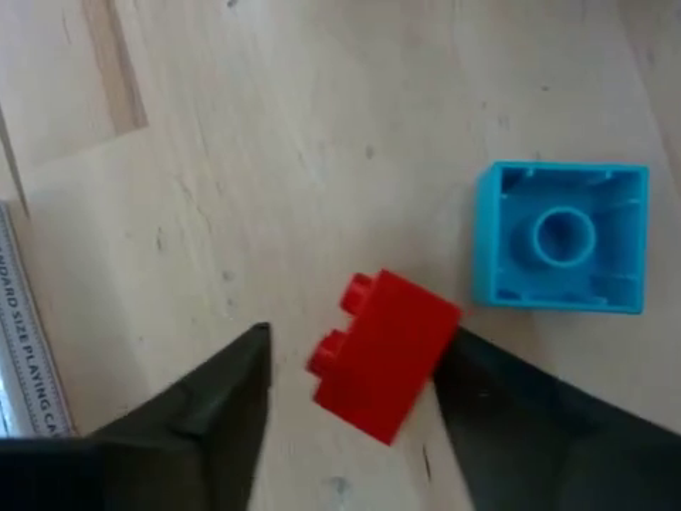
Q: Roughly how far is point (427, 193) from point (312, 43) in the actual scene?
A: 5.3cm.
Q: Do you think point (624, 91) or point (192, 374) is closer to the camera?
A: Point (192, 374).
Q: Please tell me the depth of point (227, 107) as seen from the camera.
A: 12.9cm.
